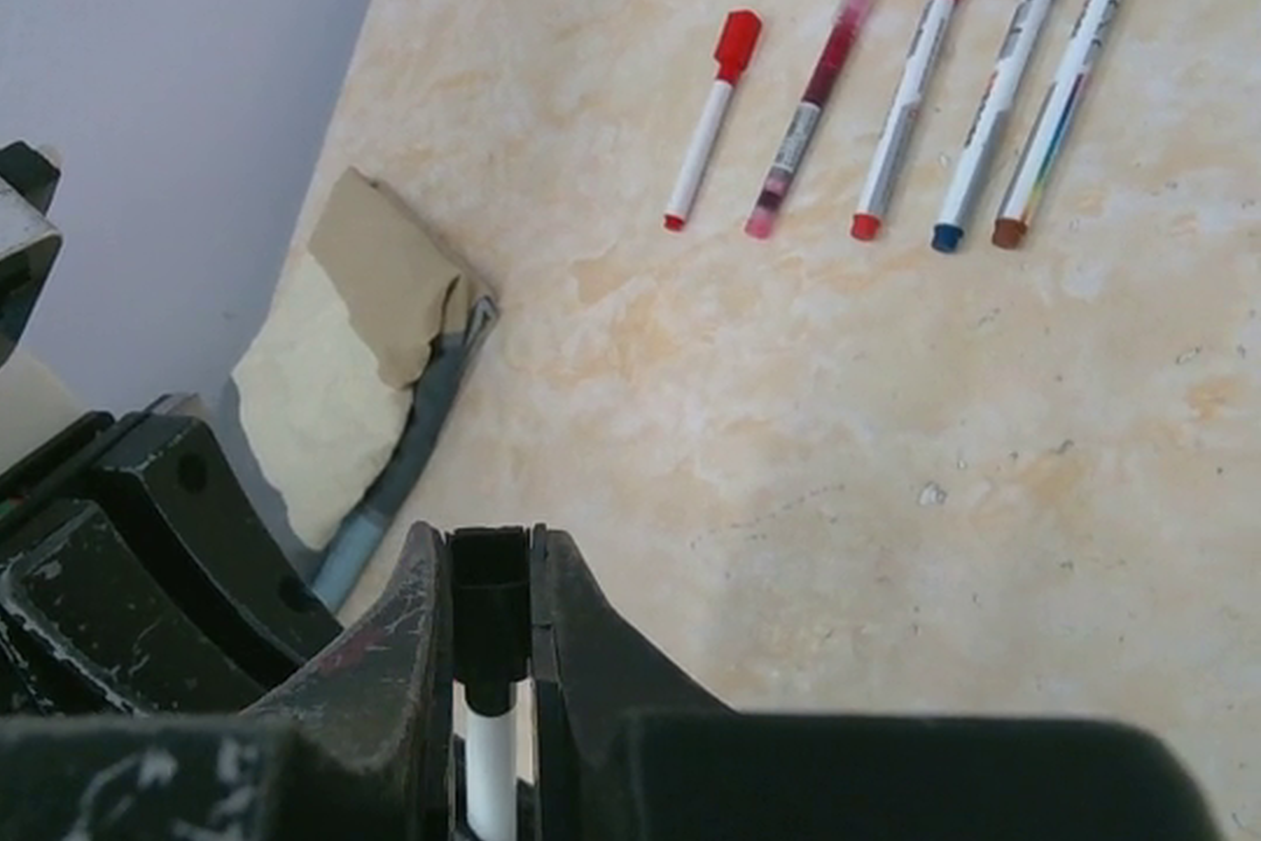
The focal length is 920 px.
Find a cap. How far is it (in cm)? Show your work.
Position in the image: (743, 29)
Edge pixels: (724, 78), (749, 10)
Size in the image = √((749 − 724)² + (78 − 10)²) = 72 px
True size ≈ 3.3 cm
Depth = focal length × true size / size in the image = 920 × 3.3 / 72 = 42.2 cm
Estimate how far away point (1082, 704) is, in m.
0.267
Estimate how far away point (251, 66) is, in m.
0.705
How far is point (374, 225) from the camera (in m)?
0.556
